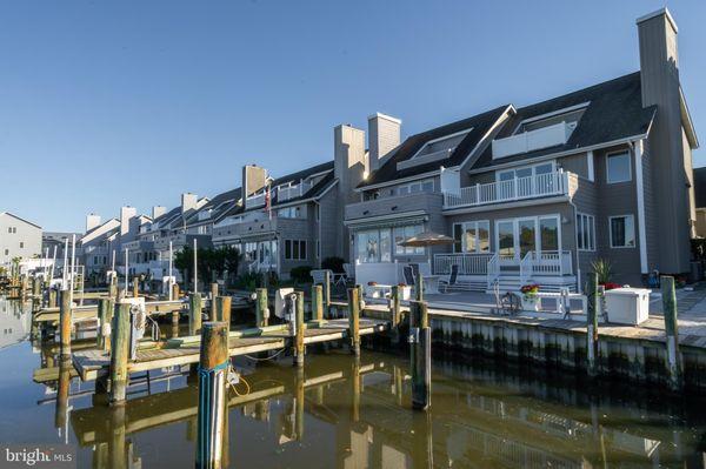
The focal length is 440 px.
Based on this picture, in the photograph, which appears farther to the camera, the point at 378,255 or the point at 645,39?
the point at 378,255

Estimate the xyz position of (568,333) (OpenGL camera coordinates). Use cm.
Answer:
(483, -221, -984)

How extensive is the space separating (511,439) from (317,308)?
8518 millimetres

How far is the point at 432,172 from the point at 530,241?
6.64m

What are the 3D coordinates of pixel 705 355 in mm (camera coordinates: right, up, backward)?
(6361, -2188, -7934)

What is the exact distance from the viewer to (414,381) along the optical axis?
26.9 ft

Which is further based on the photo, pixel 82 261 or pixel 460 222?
pixel 82 261

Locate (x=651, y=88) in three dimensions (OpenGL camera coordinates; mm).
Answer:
(12449, 6090, -18344)

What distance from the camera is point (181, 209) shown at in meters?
54.7

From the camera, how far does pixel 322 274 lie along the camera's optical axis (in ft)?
73.4

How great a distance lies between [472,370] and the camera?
1070 centimetres

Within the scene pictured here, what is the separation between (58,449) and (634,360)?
1043cm

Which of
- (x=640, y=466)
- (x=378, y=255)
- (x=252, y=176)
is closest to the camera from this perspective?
(x=640, y=466)

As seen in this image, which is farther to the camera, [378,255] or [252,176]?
[252,176]

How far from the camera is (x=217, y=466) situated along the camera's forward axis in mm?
5215

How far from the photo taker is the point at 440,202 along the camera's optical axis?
21.1m

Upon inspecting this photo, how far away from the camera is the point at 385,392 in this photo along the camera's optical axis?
9.46 m

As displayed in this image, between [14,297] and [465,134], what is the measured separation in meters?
36.3

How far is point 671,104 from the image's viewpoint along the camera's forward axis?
1802 cm

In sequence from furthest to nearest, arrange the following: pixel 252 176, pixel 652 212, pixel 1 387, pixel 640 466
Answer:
pixel 252 176 → pixel 652 212 → pixel 1 387 → pixel 640 466

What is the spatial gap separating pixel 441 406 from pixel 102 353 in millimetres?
7368

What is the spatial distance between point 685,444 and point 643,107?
1651cm

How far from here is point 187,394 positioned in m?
9.66
